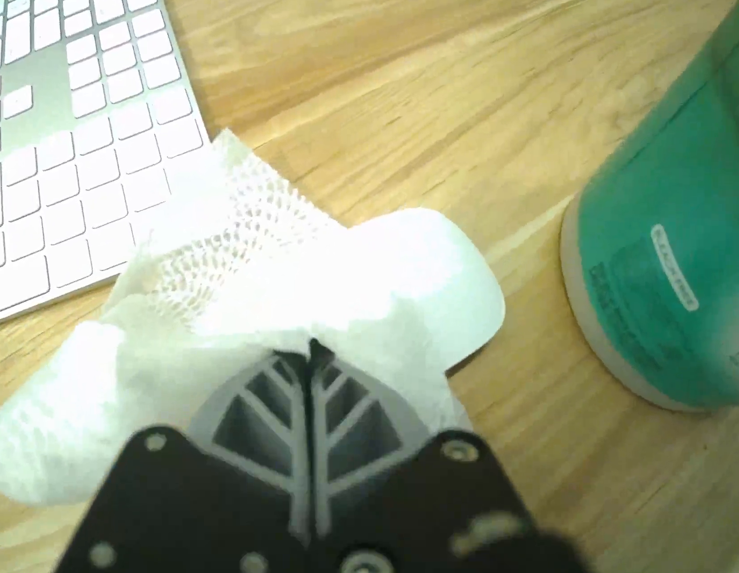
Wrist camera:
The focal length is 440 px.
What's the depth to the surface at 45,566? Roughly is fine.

12 centimeters.

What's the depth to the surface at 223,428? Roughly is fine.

9 centimeters.

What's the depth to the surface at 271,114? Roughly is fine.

19 centimeters.

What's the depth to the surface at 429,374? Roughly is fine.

14 centimeters.

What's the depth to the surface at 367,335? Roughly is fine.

13 centimeters.

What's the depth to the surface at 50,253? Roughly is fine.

15 centimeters.

